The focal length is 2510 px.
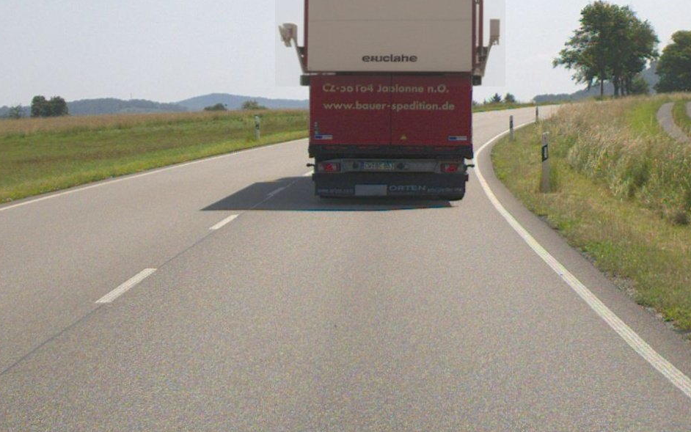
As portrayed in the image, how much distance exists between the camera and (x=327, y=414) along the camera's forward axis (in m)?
12.4

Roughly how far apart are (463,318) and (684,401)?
5.07 metres

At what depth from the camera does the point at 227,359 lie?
597 inches

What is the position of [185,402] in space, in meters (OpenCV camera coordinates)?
(-0.82, 0.95, 12.90)

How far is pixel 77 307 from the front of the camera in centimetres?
1890

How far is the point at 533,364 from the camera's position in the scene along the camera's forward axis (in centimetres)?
1486

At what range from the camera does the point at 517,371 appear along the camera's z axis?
573 inches

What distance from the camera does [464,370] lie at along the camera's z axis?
14562 mm

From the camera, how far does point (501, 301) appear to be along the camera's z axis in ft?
65.0

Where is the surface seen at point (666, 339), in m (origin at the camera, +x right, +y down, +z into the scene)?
(2.12, 0.80, 16.57)

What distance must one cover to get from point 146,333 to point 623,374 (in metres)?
3.70

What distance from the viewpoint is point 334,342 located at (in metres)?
16.3

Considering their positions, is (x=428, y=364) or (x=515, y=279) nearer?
(x=428, y=364)

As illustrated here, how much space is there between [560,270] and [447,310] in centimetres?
498

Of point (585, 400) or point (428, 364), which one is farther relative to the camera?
point (428, 364)

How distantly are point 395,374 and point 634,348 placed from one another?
7.42 ft

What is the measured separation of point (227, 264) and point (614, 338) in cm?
789

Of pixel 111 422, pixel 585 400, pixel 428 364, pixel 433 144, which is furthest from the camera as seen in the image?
pixel 433 144

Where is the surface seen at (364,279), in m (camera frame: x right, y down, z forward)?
(0.16, 0.55, 21.98)

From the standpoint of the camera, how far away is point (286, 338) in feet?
53.7

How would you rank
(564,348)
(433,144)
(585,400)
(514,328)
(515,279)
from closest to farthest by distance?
(585,400), (564,348), (514,328), (515,279), (433,144)

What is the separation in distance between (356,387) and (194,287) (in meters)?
7.29
